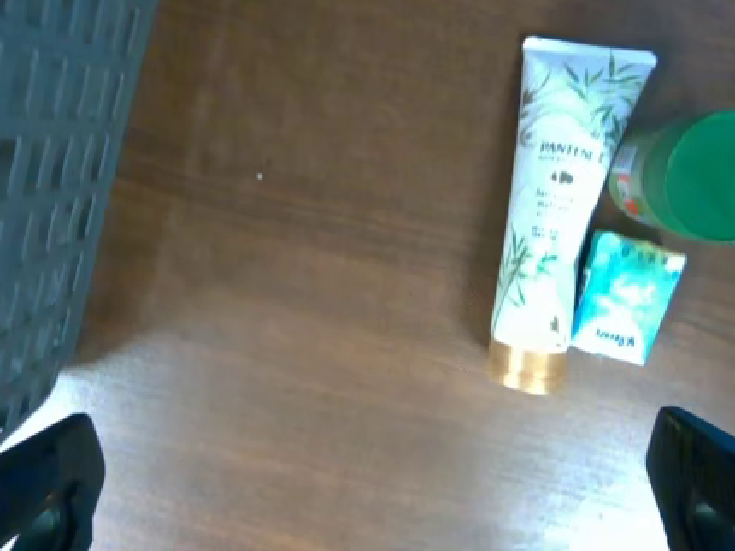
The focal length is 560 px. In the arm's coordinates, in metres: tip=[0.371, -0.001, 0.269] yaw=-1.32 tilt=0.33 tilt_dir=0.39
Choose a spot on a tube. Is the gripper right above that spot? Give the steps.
Tube: at (585, 81)
Going straight down, the gripper lands at: (397, 241)
Offset right in the image ≈ 0.109 m
Offset up in the image ≈ 0.100 m
Image right, in the arm's axes = (cos(yaw), sin(yaw)) = (cos(-1.32), sin(-1.32)) = (0.248, -0.969)
Image up, in the arm's axes = (-sin(yaw), cos(yaw)) = (0.969, 0.248)
Move = offset right * image right + offset up * image up = 0.109 * (0.248, -0.969) + 0.100 * (0.969, 0.248) = (0.124, -0.081) m
Target = tip + move = (0.371, -0.001) + (0.124, -0.081) = (0.495, -0.082) m
Distance to move = sqrt(0.124^2 + (-0.081)^2) = 0.148 m
Lined up (within 0.02 m)? 0.148 >= 0.02, so no
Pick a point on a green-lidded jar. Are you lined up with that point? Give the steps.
Green-lidded jar: at (703, 173)
Going straight down, the gripper lands at: (397, 241)
Offset right in the image ≈ 0.151 m
Offset up in the image ≈ 0.047 m
Image right, in the arm's axes = (cos(yaw), sin(yaw)) = (cos(-1.32), sin(-1.32)) = (0.248, -0.969)
Image up, in the arm's axes = (-sin(yaw), cos(yaw)) = (0.969, 0.248)
Move = offset right * image right + offset up * image up = 0.151 * (0.248, -0.969) + 0.047 * (0.969, 0.248) = (0.083, -0.135) m
Target = tip + move = (0.371, -0.001) + (0.083, -0.135) = (0.454, -0.136) m
Distance to move = sqrt(0.083^2 + (-0.135)^2) = 0.158 m
Lined up (within 0.02 m)? 0.158 >= 0.02, so no
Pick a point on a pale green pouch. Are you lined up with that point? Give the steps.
Pale green pouch: at (635, 271)
Going straight down, the gripper lands at: (397, 241)
Offset right in the image ≈ 0.144 m
Offset up in the image ≈ -0.012 m
Image right, in the arm's axes = (cos(yaw), sin(yaw)) = (cos(-1.32), sin(-1.32)) = (0.248, -0.969)
Image up, in the arm's axes = (-sin(yaw), cos(yaw)) = (0.969, 0.248)
Move = offset right * image right + offset up * image up = 0.144 * (0.248, -0.969) + (-0.012) * (0.969, 0.248) = (0.024, -0.143) m
Target = tip + move = (0.371, -0.001) + (0.024, -0.143) = (0.395, -0.144) m
Distance to move = sqrt(0.024^2 + (-0.143)^2) = 0.145 m
Lined up (within 0.02 m)? 0.145 >= 0.02, so no
